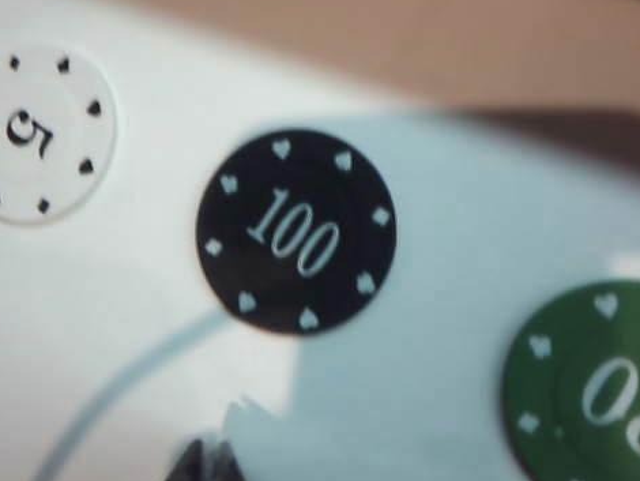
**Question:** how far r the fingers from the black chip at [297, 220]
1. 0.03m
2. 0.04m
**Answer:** 2.

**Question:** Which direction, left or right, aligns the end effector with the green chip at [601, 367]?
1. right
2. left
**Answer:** 1.

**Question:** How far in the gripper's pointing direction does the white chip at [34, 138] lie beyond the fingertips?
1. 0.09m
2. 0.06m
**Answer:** 2.

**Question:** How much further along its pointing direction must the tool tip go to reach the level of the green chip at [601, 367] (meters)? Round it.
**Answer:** 0.01m

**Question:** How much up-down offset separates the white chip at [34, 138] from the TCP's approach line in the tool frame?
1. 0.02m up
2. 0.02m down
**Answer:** 1.

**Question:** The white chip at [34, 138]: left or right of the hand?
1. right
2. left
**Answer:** 2.

